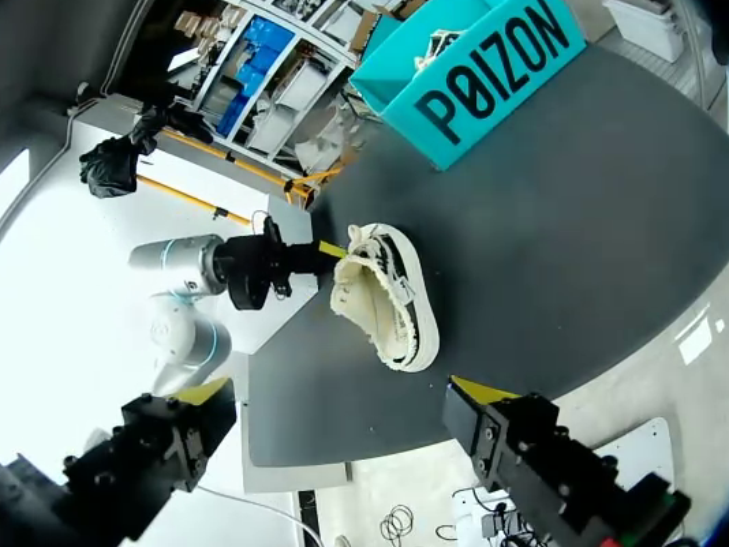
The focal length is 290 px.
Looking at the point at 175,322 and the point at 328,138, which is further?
the point at 328,138

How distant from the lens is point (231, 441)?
4.079ft

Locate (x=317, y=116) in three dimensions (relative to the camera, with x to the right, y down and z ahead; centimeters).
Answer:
(-41.9, -148.8, 240.5)

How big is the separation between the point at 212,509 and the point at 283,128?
2797 millimetres

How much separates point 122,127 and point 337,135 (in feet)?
6.42

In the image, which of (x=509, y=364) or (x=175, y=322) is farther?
(x=175, y=322)

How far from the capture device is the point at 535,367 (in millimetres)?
257

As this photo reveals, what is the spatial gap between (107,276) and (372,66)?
175.6 centimetres

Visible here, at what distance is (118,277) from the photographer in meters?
1.26

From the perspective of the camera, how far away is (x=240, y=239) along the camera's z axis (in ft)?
1.28

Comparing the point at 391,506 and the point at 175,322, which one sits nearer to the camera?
the point at 175,322

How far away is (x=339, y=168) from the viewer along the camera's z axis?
2327 mm

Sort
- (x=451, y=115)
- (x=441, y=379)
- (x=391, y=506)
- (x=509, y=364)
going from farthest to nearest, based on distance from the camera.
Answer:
(x=391, y=506), (x=451, y=115), (x=441, y=379), (x=509, y=364)

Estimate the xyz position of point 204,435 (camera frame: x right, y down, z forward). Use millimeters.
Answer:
(-54, 56, 76)

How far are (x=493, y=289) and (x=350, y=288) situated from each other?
18.7 centimetres

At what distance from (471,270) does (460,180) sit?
0.513ft

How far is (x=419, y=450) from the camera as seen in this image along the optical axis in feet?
3.49

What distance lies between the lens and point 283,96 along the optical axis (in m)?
1.88

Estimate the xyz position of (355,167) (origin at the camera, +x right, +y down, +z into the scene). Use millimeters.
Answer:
(-20, -273, 702)

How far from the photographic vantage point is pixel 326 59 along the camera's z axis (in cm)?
180.7

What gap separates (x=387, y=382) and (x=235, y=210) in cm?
215.2

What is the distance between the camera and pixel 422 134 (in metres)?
0.39

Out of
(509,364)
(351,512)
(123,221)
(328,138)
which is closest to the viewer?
(509,364)
